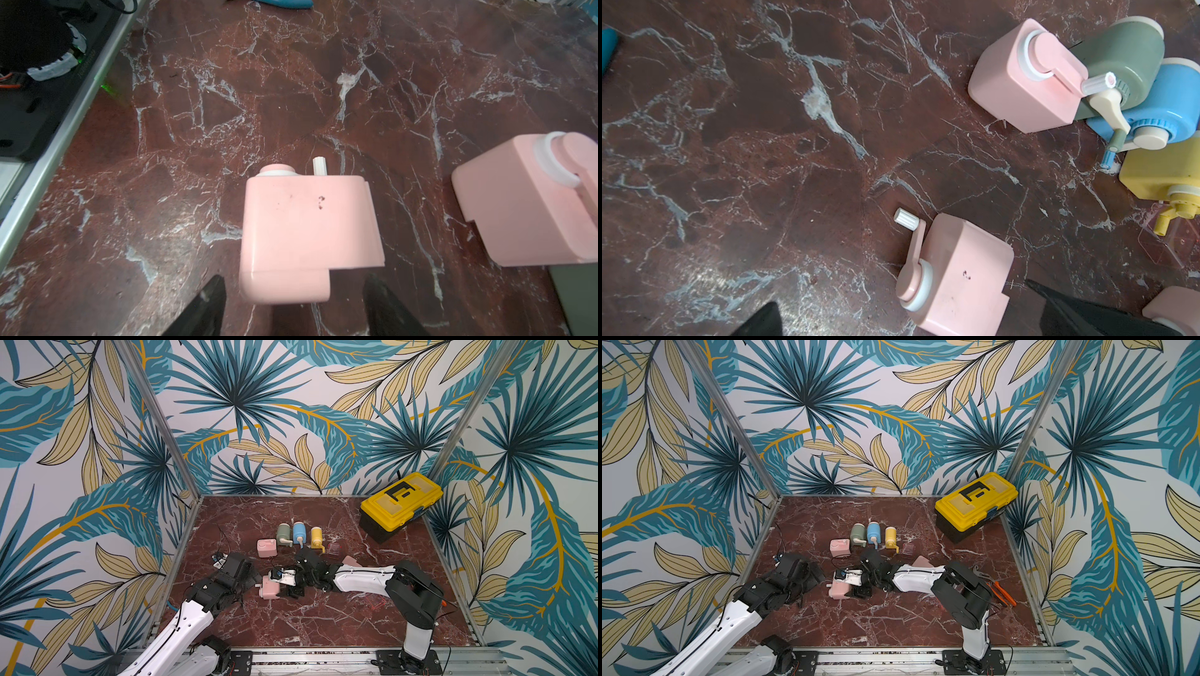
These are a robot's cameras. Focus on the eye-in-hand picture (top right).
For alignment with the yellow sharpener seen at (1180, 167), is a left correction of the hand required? nope
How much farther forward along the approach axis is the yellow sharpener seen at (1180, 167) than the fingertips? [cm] around 18.1 cm
